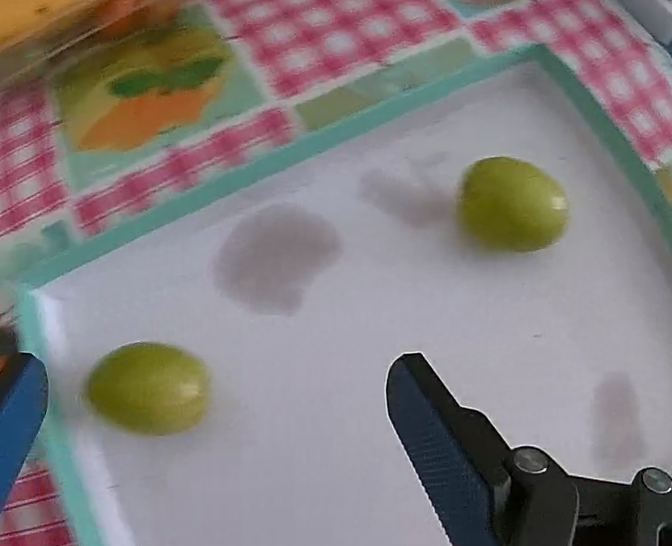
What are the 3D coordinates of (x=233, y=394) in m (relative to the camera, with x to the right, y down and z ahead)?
(-0.042, 0.052, 0.205)

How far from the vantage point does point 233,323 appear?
21.5cm

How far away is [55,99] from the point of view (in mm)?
259

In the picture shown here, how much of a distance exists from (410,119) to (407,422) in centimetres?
16.7

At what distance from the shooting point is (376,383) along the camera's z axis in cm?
20.7

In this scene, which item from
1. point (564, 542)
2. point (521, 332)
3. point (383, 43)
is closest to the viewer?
point (564, 542)

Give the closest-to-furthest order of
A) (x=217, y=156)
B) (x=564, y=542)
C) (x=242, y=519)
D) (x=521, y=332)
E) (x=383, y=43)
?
(x=564, y=542) < (x=242, y=519) < (x=521, y=332) < (x=217, y=156) < (x=383, y=43)

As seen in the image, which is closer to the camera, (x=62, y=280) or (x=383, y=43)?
(x=62, y=280)

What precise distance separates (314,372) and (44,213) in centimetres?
16.4

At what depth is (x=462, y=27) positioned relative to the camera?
10.39 inches

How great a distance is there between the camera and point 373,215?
9.09 inches

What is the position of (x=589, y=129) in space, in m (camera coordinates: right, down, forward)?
(0.139, -0.069, 0.232)

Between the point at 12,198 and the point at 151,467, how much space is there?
16.8cm

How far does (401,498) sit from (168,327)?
0.418 ft

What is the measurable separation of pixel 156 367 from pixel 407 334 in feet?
0.34

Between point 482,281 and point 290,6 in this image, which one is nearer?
point 482,281

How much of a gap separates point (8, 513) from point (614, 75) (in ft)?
1.37

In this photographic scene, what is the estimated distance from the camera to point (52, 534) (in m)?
0.18

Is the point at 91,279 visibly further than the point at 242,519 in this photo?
Yes

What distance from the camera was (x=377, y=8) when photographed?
271mm

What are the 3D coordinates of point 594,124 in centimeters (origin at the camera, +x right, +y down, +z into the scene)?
(14.0, -7.1, 22.7)

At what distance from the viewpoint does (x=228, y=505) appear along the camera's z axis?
18.9 centimetres

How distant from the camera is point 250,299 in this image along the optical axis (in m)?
0.22
